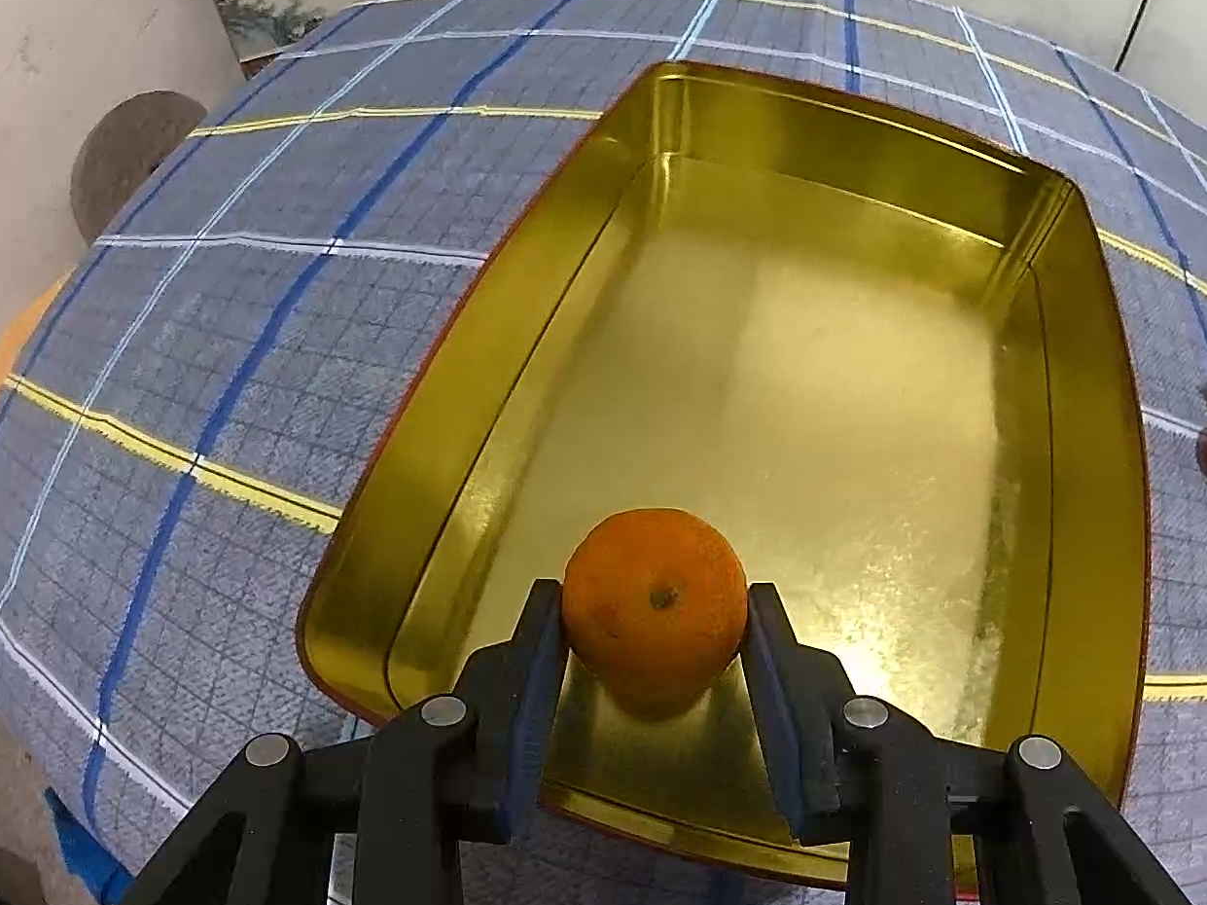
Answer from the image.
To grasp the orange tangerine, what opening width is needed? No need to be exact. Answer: around 38 millimetres
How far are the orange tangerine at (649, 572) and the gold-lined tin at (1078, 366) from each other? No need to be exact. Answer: around 159 millimetres
